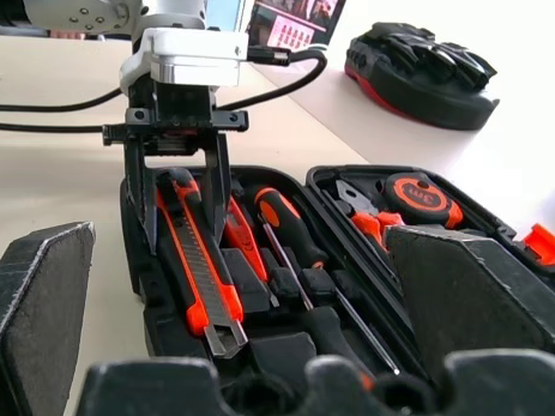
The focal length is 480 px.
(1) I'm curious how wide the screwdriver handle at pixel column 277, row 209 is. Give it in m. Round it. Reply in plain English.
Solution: Side to side, the width of the screwdriver handle at pixel column 277, row 209 is about 0.02 m.
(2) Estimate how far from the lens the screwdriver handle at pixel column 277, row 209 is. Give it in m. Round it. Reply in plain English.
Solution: The camera sees the screwdriver handle at pixel column 277, row 209 at a depth of 0.32 m.
